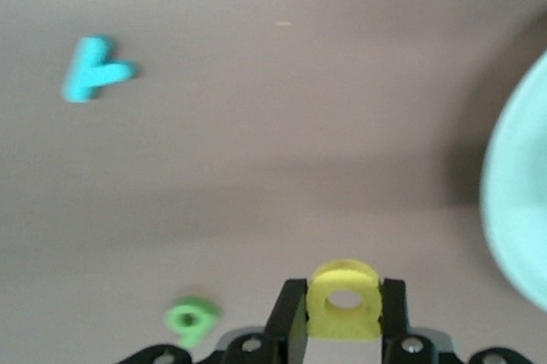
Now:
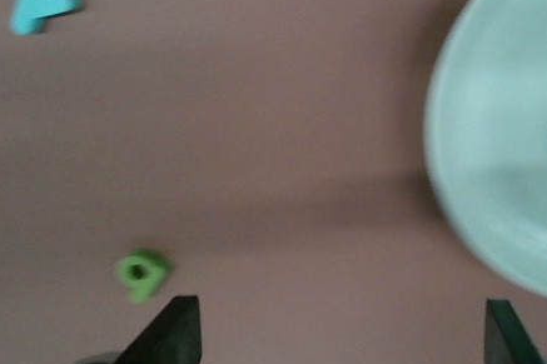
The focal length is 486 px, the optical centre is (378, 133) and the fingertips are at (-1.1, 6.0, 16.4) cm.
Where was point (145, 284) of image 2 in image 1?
[195, 330]
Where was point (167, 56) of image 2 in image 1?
[220, 120]
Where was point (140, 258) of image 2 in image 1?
[191, 306]
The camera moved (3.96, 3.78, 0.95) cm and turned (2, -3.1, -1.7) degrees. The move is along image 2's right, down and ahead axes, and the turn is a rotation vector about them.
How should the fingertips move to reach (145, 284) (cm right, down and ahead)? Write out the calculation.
Match in image 1: (195, 330)
Lens distortion: small
Without the rotation = (195, 330) rotated by (-2, 3.1, 1.7) degrees = (216, 341)
Disparity in x = 216 - 145 = 71 px
Pixels from centre = 216 - 378 = -162 px
Depth = (focal length * move right - pixels from centre * move ahead) / disparity = (486 * 3.96 - (-162) * 0.95) / 71 = (1924.56 - (-153.9)) / 71 = 2078.46 / 71 = 29.3 cm
Right of the camera: about -14.2 cm
Down from the camera: about 9.2 cm
From the fingertips = (right, down, depth) - fingertips = (-14.2, 9.2, 29.3) - (-1.1, 6.0, 16.4) = (-13.1, 3.2, 12.9) cm
Between the fingers? no
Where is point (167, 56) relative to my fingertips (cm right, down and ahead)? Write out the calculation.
Match in image 1: (220, 120)
Lens distortion: small
Without the rotation = (220, 120) rotated by (-2, 3.1, 1.7) degrees = (249, 133)
Disparity in x = 249 - 167 = 82 px
Pixels from centre = 249 - 378 = -129 px
Depth = (focal length * move right - pixels from centre * move ahead) / disparity = (486 * 3.96 - (-129) * 0.95) / 82 = (1924.56 - (-122.55)) / 82 = 2047.11 / 82 = 25.0 cm
Right of the camera = (x - centre x) * depth / focal length = (167 - 378) * 25.0 / 486 = -10.9 cm
Down from the camera = (y - centre y) * depth / focal length = (56 - 133) * 25.0 / 486 = -4.0 cm
From the fingertips = (right, down, depth) - fingertips = (-10.9, -4.0, 25.0) - (-1.1, 6.0, 16.4) = (-9.8, -10.0, 8.6) cm
Between the fingers? no
